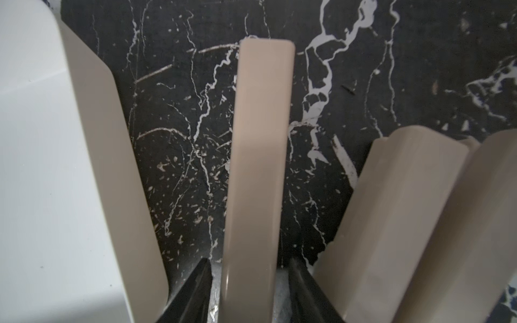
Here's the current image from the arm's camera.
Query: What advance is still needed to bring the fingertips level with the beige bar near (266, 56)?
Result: Approx. 3.4 cm.
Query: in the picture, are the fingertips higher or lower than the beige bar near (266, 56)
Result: Lower.
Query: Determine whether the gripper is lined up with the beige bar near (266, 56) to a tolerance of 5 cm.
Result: Nope.
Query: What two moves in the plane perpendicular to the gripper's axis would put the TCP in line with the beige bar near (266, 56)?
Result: Right by 0.6 cm, then up by 9.2 cm.
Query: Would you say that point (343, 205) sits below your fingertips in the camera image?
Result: Nope.
